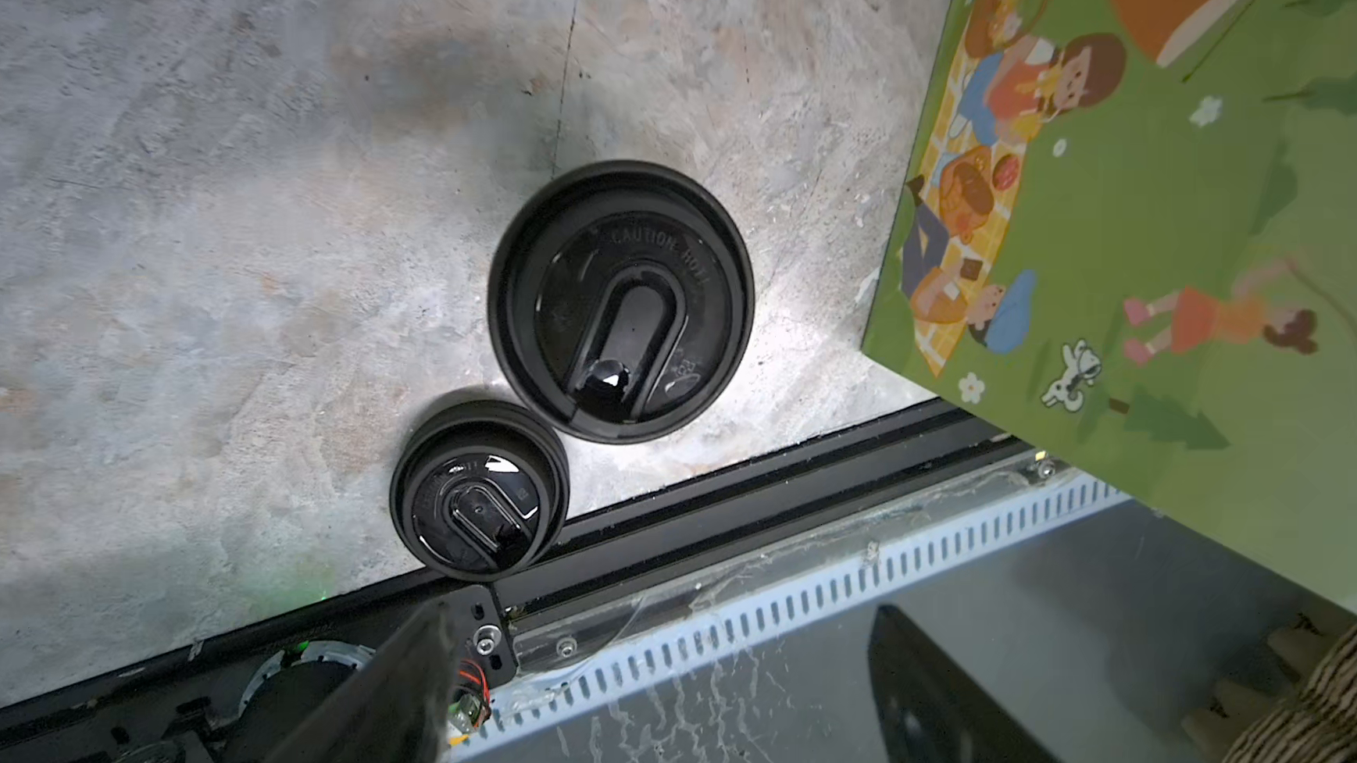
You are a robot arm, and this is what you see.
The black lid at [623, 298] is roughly 8.5 cm across.
